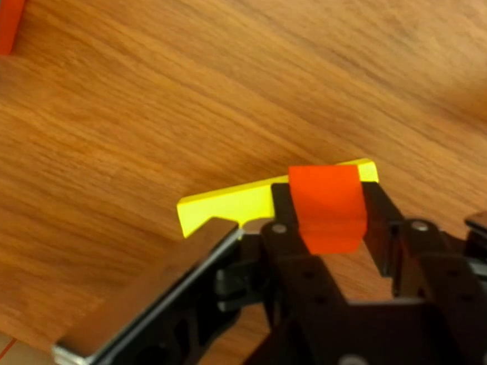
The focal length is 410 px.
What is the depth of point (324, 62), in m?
0.190
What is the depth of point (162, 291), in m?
0.096
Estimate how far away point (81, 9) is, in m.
0.187
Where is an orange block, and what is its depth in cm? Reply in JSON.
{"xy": [326, 186], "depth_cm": 16.3}
